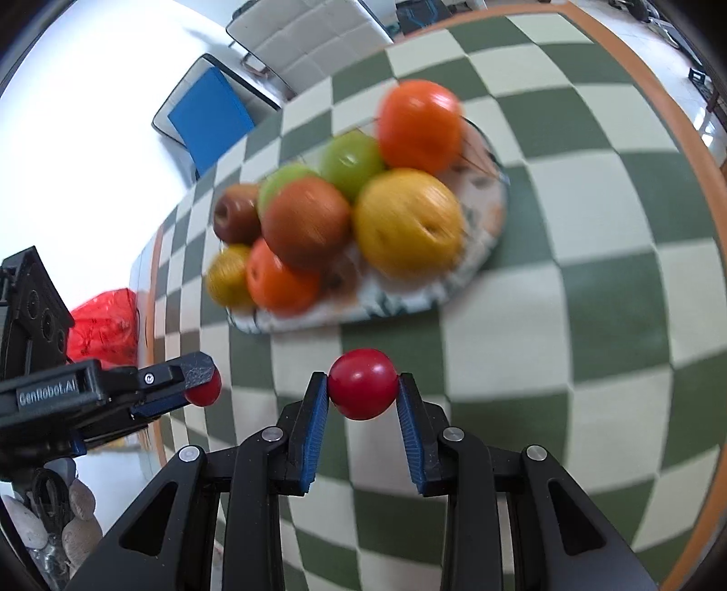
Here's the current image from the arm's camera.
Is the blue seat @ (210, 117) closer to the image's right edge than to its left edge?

no

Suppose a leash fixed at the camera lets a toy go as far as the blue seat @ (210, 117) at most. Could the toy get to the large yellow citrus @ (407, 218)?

yes

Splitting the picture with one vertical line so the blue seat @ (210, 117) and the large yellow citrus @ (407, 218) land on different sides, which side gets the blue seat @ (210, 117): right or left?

left

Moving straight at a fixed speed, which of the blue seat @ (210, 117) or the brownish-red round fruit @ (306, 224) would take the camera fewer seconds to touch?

the brownish-red round fruit

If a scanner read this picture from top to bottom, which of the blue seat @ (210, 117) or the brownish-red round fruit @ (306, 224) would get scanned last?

the brownish-red round fruit

